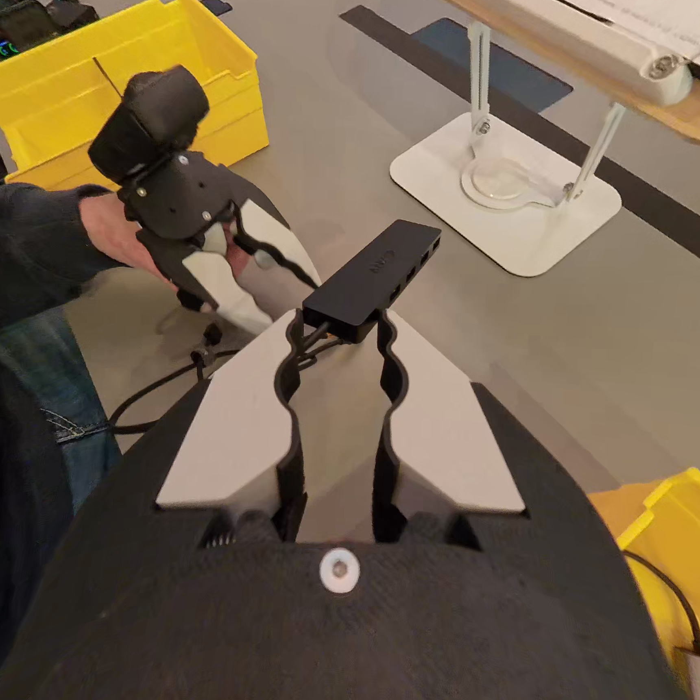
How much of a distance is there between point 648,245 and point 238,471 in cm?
45.8

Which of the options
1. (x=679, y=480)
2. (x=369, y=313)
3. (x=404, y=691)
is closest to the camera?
(x=404, y=691)

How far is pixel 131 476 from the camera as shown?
2.57 inches

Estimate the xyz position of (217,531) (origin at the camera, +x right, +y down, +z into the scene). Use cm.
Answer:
(-2.5, 3.4, 6.2)

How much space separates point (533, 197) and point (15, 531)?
1.958 feet

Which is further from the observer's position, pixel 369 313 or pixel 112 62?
pixel 112 62

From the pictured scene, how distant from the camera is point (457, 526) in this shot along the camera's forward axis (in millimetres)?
64

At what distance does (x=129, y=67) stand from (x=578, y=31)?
20.96 inches

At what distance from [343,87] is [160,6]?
0.254 meters

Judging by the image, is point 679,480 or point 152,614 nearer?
point 152,614

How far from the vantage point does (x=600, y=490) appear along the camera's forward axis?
10.64 inches

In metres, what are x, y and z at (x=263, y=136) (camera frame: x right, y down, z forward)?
(-0.116, -0.282, 0.423)

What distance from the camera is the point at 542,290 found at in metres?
0.339

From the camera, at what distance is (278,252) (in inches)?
10.63

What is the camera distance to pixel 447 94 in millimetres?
457

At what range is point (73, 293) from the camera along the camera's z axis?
306 mm

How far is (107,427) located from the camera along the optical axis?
0.358 metres
